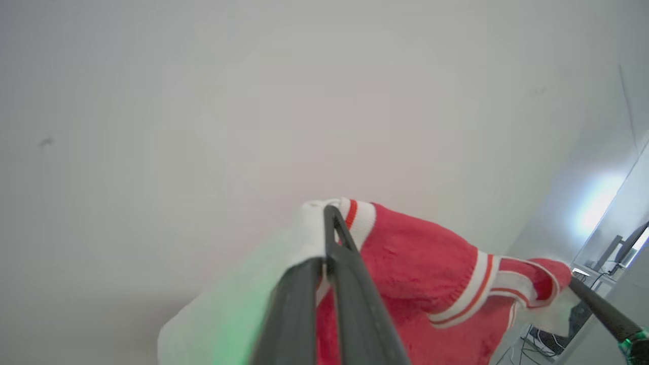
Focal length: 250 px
the spot at pixel 157,258 z distance from camera ... 8.4 inches.
the spot at pixel 185,242 observed depth ... 8.6 inches.
depth at the spot at pixel 104,278 ... 7.9 inches.
the spot at pixel 157,223 observed depth ... 8.1 inches.
the spot at pixel 67,218 depth value ... 7.1 inches.
the spot at pixel 123,302 depth value ... 8.4 inches.
